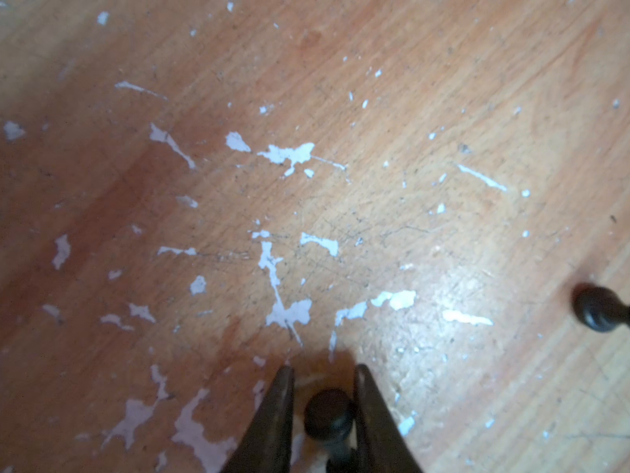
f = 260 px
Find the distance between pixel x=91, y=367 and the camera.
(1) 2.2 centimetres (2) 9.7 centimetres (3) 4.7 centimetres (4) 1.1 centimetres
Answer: 2
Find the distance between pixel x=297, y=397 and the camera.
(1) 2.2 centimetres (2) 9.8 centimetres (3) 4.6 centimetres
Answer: 2
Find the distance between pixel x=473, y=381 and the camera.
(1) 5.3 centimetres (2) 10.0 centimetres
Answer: 2
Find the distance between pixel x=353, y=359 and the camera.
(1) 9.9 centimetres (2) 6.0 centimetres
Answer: 1
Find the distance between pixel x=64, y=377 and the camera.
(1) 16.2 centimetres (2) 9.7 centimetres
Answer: 2
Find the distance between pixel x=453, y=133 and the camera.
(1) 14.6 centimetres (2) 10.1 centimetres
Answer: 2
